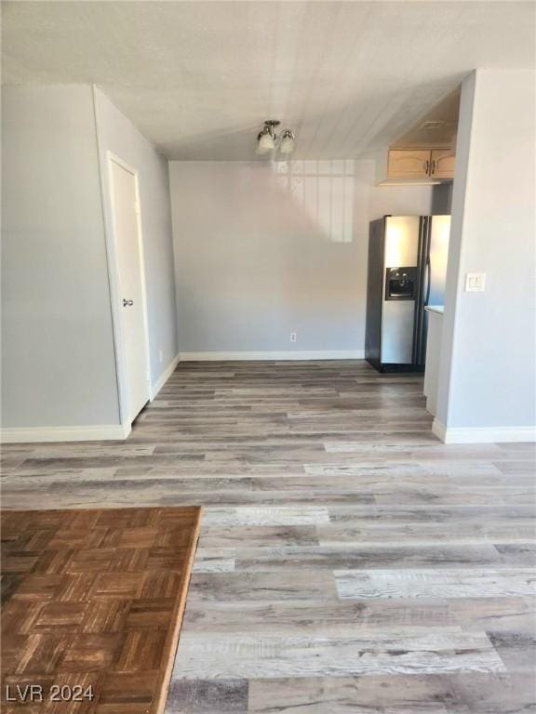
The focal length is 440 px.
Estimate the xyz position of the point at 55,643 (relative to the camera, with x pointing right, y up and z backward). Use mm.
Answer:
(-768, -1037, -1575)

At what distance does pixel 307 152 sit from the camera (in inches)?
187

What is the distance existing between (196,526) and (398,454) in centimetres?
151

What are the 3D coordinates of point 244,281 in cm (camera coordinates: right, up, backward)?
(-30, 95, -547)

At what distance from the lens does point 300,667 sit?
148cm

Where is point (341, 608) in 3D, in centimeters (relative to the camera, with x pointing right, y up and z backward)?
(29, -99, -172)

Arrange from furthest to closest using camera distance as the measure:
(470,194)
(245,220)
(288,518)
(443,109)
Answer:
1. (245,220)
2. (443,109)
3. (470,194)
4. (288,518)

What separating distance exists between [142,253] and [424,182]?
132 inches

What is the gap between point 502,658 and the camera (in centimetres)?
151

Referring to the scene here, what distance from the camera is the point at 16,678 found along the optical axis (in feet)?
4.76

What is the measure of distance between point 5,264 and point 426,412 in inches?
137

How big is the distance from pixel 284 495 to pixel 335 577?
2.25 feet

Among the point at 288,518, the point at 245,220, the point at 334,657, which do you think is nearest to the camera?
the point at 334,657

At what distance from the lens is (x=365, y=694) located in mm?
1394

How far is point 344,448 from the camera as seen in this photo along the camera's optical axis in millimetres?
3123

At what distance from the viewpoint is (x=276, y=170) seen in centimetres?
523

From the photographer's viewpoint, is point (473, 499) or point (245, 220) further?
point (245, 220)

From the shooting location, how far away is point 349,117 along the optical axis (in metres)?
3.54

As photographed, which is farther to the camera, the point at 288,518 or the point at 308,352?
the point at 308,352

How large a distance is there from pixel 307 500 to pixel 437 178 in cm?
394

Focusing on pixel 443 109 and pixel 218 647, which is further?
pixel 443 109

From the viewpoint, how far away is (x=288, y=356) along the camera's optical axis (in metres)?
5.70

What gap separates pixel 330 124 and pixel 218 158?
1723mm
